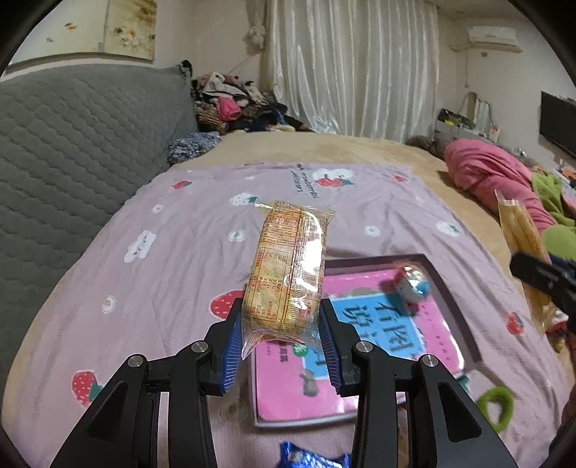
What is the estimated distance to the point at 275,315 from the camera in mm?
102

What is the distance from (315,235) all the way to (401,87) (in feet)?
9.647

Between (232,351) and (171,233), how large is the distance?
0.410 m

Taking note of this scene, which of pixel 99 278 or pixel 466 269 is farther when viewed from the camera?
pixel 466 269

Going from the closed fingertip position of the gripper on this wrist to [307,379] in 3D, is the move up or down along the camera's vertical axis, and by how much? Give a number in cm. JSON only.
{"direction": "down", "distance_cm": 11.9}

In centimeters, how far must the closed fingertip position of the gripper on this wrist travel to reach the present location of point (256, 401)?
15.1

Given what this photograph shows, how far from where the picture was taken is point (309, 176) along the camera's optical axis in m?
0.654

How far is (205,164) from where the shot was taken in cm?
82.5

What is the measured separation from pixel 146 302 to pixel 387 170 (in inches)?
32.80

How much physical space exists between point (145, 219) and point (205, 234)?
0.636ft

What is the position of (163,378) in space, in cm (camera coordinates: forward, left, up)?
(6.1, 4.3, -4.7)

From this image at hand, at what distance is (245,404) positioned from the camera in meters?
0.197

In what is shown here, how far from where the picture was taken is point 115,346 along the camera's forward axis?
222mm

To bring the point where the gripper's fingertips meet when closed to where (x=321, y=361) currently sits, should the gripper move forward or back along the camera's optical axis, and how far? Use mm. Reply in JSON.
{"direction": "forward", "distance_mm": 111}

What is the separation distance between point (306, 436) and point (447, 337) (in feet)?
0.779

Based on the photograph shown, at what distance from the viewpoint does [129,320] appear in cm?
26.0

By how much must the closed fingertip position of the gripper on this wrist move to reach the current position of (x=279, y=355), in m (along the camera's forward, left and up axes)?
(0.119, 0.006, -0.098)

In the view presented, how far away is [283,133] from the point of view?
1.302 metres

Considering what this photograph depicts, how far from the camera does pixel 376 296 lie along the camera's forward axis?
31.6 cm

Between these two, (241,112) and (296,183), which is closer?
(296,183)

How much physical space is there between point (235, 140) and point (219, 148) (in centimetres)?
18.2

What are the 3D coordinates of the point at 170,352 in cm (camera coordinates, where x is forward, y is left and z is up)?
(23.5, 14.6, -13.6)

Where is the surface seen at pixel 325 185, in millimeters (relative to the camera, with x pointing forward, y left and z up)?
(608, -115, 175)

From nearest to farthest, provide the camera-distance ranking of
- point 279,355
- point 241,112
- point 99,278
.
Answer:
point 279,355
point 99,278
point 241,112

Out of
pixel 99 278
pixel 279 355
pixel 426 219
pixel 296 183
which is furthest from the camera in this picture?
pixel 296 183

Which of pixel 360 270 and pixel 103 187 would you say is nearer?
pixel 360 270

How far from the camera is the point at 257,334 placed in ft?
0.345
